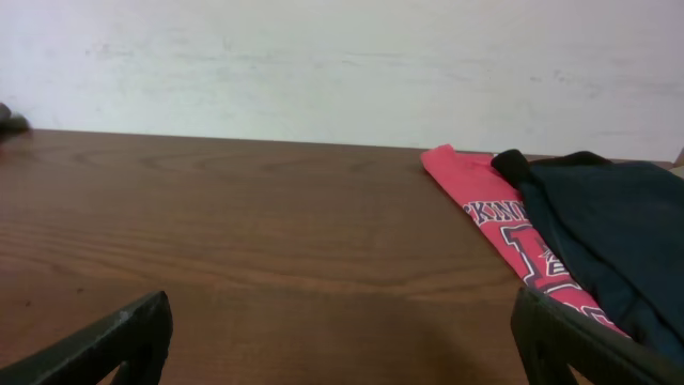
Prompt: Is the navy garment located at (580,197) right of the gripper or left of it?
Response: right

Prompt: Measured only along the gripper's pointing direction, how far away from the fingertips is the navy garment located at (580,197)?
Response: 31.3 cm

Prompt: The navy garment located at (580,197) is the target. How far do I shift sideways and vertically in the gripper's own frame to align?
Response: right 29.6 cm, down 11.2 cm

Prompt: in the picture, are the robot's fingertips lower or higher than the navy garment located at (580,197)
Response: lower

